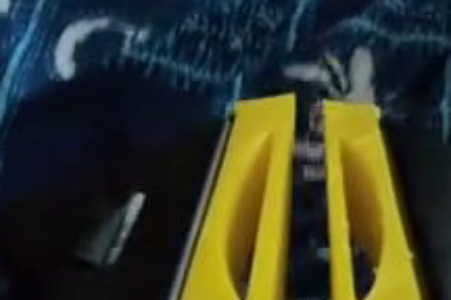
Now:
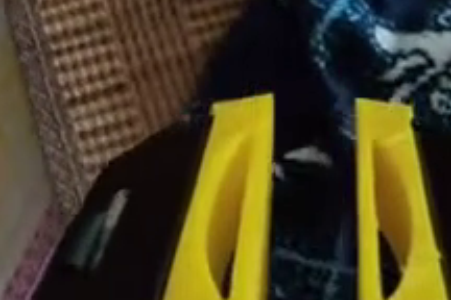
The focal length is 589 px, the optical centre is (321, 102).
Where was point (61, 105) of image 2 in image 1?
out of view
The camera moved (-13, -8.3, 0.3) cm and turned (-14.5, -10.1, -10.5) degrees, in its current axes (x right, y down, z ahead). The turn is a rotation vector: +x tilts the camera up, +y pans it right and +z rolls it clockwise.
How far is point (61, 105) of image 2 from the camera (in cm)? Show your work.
Match in image 1: out of view, so can't triangulate
Estimated depth ≈ 25.2 cm
